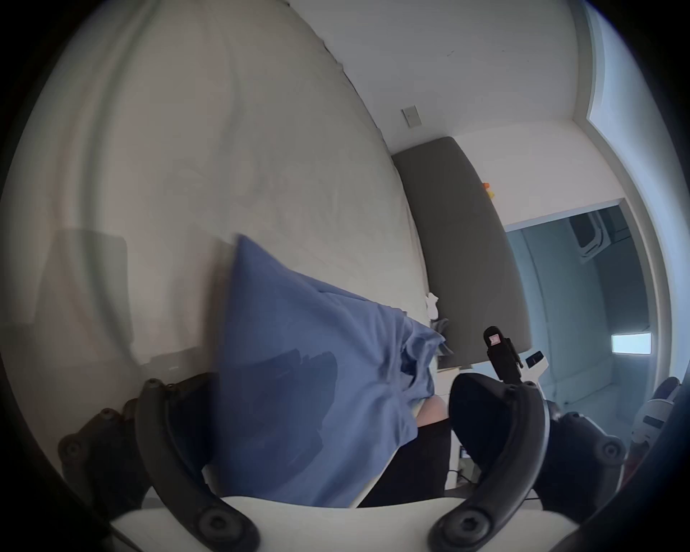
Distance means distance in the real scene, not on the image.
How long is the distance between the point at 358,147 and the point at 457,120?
1.313 metres

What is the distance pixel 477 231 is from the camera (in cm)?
93.7

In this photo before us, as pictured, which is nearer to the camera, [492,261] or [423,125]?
[492,261]

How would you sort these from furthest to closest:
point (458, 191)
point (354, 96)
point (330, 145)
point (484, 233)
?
point (458, 191) > point (484, 233) > point (354, 96) > point (330, 145)

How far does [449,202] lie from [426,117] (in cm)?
65.7

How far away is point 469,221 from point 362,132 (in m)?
0.799

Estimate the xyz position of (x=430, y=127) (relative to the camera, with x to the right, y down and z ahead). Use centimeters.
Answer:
(61.0, -107.2, 112.7)

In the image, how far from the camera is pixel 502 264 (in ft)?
2.743

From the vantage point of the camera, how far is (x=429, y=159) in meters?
1.185

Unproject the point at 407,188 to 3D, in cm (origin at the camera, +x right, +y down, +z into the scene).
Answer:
(40.5, -58.0, 122.1)

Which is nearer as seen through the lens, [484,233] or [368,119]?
[368,119]

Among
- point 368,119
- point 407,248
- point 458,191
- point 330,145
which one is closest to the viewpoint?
point 330,145

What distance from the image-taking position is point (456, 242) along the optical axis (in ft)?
3.238

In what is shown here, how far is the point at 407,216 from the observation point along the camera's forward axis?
866mm

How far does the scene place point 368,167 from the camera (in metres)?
0.415

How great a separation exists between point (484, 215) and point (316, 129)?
3.571 ft

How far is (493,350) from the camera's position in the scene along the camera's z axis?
0.975ft

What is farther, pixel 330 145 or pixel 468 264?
pixel 468 264

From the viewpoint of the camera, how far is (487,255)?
88.6 centimetres

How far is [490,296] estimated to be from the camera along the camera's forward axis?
0.840 metres

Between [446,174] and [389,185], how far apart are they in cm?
75.4

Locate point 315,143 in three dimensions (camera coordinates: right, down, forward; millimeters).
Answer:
(-35, -157, 206)

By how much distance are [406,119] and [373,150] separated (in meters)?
0.884
